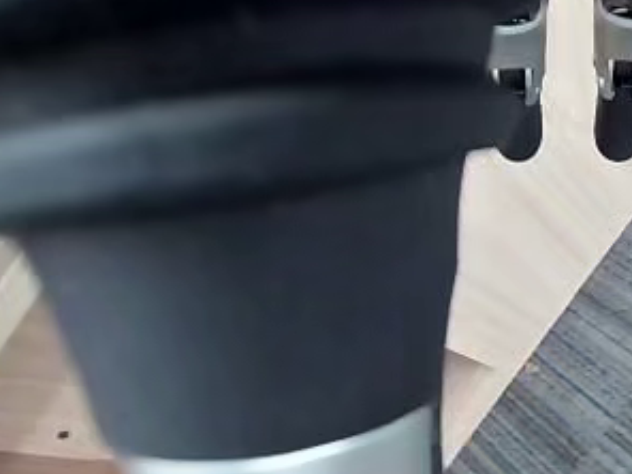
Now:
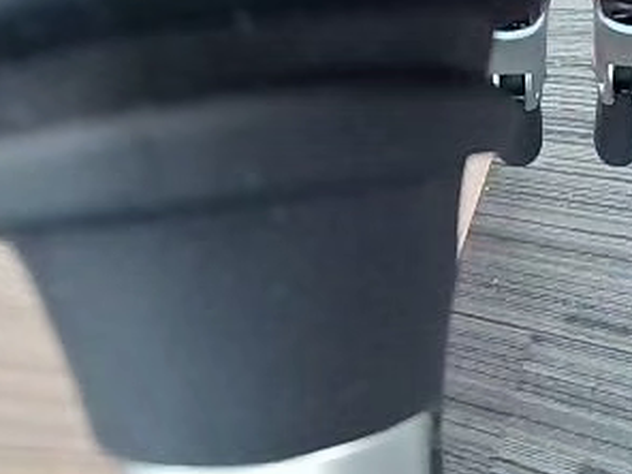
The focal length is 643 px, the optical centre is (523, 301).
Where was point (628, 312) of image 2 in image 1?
out of view
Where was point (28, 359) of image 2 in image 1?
hidden
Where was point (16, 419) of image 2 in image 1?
hidden
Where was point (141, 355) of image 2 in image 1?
on the gripper
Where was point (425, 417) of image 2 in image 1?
on the gripper
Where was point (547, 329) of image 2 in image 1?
out of view
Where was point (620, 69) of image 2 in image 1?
on the gripper
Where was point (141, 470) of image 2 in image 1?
on the gripper
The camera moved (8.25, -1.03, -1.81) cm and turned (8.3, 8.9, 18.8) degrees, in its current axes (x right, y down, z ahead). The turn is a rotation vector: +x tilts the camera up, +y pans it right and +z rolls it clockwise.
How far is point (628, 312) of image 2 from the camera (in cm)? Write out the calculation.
Match in image 1: out of view, so can't triangulate
Estimated depth ≈ 65.9 cm
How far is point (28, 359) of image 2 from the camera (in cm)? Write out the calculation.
Match in image 1: hidden, so can't triangulate
Estimated depth ≈ 35.7 cm
